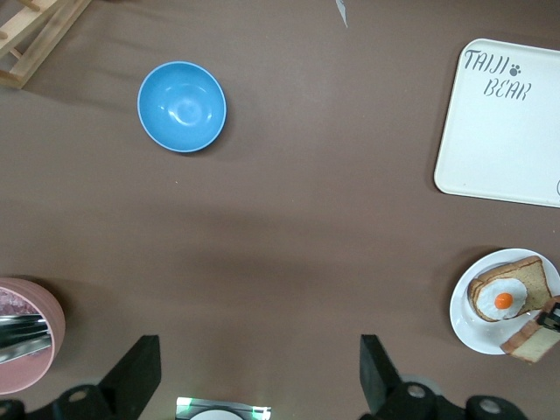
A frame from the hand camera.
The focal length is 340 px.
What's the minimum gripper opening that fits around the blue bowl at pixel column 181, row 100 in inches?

Approximately 5.3 in

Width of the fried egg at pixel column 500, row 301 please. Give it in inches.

Approximately 3.5 in

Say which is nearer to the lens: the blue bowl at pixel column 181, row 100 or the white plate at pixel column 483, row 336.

The blue bowl

